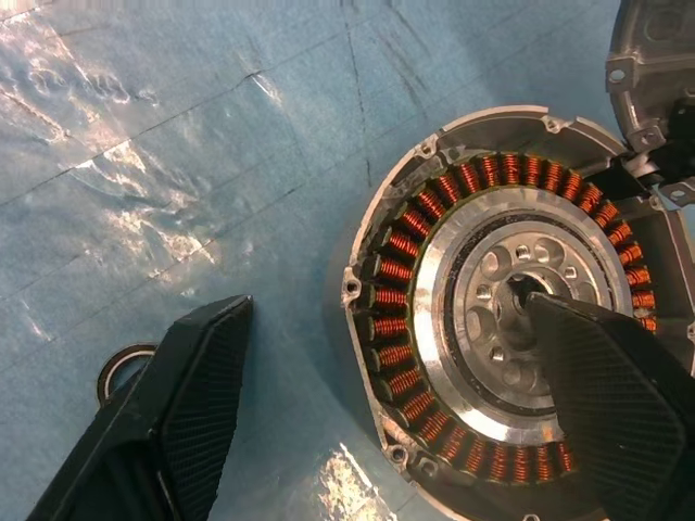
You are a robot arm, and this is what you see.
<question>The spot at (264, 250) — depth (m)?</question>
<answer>0.113 meters or so.</answer>
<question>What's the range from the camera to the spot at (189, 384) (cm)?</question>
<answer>Approximately 6.5 centimeters.</answer>
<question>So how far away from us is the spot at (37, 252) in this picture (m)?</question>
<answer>Approximately 0.097 meters.</answer>
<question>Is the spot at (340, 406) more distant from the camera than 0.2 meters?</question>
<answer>no</answer>
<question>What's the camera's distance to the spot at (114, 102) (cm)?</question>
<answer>Estimated at 10.6 centimeters.</answer>
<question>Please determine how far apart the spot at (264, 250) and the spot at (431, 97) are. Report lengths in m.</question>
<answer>0.072 meters or so.</answer>
